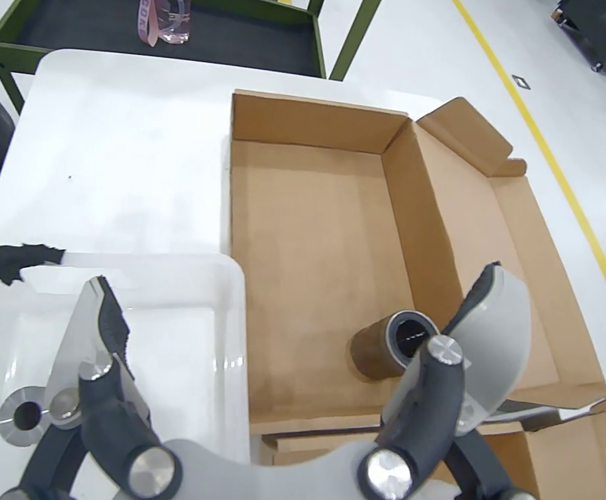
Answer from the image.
### Distance, the spot at pixel (x=587, y=106) to the spot at pixel (x=605, y=47) (metres)? No need to be exact.
0.8 meters

### The spot at pixel (x=510, y=65) is how far from the camera (metres)? No need to be exact.
2.1 meters

### Depth to the spot at pixel (x=587, y=106), please. (in metres) No need to be exact.
2.2 meters

### depth check: the spot at pixel (x=605, y=47) vs the spot at pixel (x=411, y=84), which is farther
the spot at pixel (x=605, y=47)

### How far would I have to move to get from the spot at pixel (x=78, y=29) to the spot at pixel (x=47, y=186) in a straight line (metres)? No need to be exact.
0.6 meters

### What's the depth of the spot at pixel (x=47, y=186) in this frame (metres)? No need to be exact.
0.3 meters

### In this photo, does the spot at pixel (x=78, y=29) lie less than 0.4 meters from the point the shot was taken from? Reply YES or NO.
NO

### how far the spot at pixel (x=142, y=9) from the spot at pixel (x=411, y=84)
(in metres) No need to be exact.
1.4 meters

